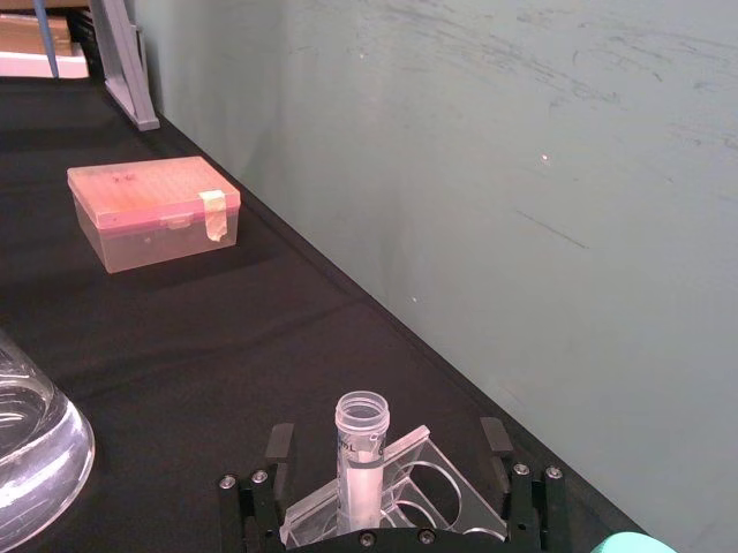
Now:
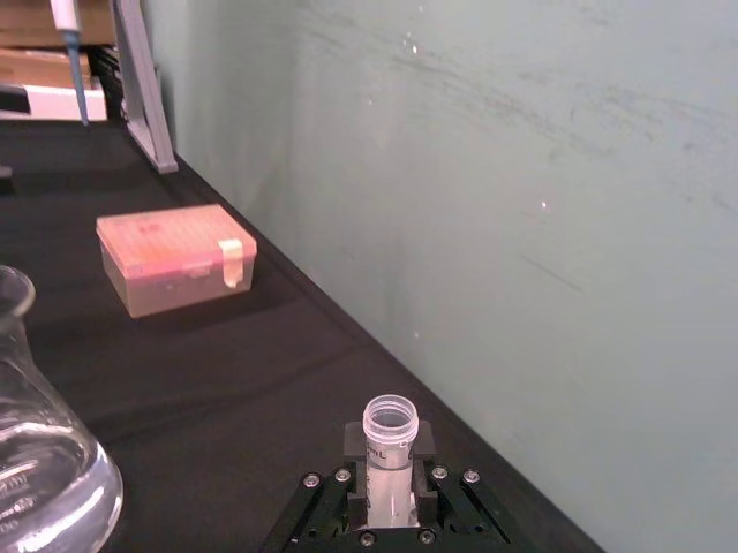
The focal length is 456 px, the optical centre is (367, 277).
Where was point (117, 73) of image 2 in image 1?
[95, 34]
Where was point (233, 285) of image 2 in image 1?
[217, 239]
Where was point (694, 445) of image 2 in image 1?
[698, 400]
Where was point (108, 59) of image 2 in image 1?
[88, 22]
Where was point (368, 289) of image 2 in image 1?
[364, 255]
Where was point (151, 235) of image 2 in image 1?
[126, 185]
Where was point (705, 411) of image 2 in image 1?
[710, 366]
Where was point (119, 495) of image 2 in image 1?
[90, 452]
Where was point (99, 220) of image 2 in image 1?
[70, 171]
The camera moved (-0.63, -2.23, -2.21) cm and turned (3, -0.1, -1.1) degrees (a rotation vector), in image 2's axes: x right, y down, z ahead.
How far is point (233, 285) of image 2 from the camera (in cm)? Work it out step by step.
Same point in image 1: (217, 239)
Lens distortion: small
With the camera's turn undone = (217, 239) rotated by (-3, 0.1, 1.1) degrees = (219, 260)
Shift in y = 260 - 285 = -25 px
Pixels from centre = 260 - 277 = -17 px
Depth = (focal length · move down - pixels from centre · move ahead) / shift = (456 · (-2.23) - (-17) · (-2.21)) / (-25) = (-1016.88 - 37.57) / (-25) = -1054.45 / (-25) = 42.2 cm
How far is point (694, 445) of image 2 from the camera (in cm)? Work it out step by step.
Same point in image 1: (698, 400)
Lens distortion: small
With the camera's turn undone = (698, 400) rotated by (-3, 0.1, 1.1) degrees = (702, 433)
Shift in y = 433 - 445 = -12 px
Pixels from centre = 433 - 277 = 156 px
Depth = (focal length · move down - pixels from centre · move ahead) / shift = (456 · (-2.23) - 156 · (-2.21)) / (-12) = (-1016.88 - (-344.76)) / (-12) = -672.12 / (-12) = 56.0 cm
